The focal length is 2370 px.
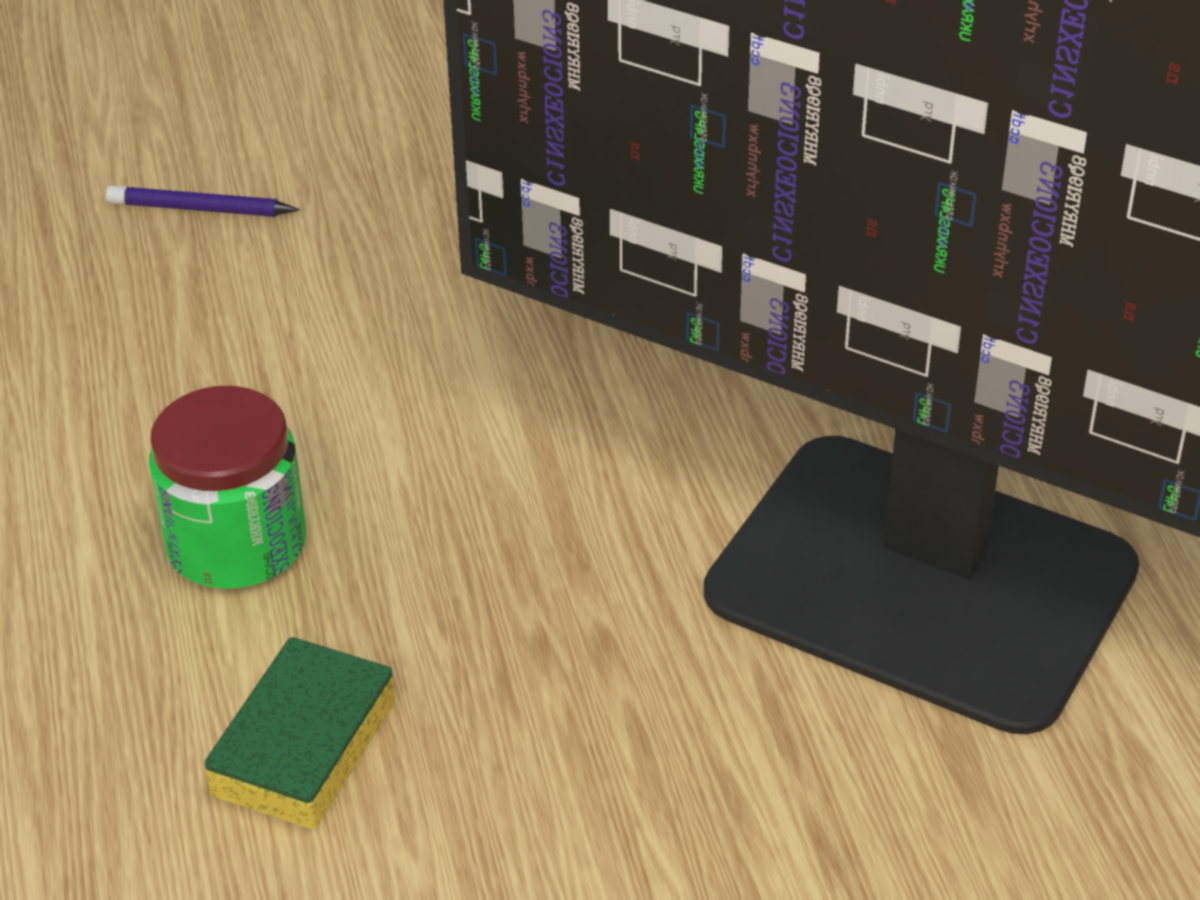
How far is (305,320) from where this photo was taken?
157.6 cm

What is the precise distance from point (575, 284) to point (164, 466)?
0.258m

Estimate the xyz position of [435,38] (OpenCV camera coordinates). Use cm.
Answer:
(-12.6, -31.6, 182.3)

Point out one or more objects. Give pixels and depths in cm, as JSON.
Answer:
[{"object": "sponge", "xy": [300, 732], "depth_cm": 127.7}, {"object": "jar", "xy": [227, 487], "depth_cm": 133.8}]

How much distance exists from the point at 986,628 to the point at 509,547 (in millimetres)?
286

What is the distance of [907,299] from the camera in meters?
1.259

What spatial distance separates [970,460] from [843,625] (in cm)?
12.1

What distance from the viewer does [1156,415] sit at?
48.07 inches

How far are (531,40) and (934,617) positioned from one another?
1.308ft

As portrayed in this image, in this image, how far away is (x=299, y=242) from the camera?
1638mm

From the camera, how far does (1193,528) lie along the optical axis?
1256 mm

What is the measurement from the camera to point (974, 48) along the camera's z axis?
1.140 metres

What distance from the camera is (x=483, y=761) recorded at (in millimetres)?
1298

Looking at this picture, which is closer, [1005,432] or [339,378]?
[1005,432]

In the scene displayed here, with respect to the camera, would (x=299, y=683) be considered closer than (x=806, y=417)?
Yes

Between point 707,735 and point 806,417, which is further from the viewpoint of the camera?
point 806,417

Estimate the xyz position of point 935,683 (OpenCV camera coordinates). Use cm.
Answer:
(18.7, 13.0, 132.3)

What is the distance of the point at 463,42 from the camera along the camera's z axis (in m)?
1.309
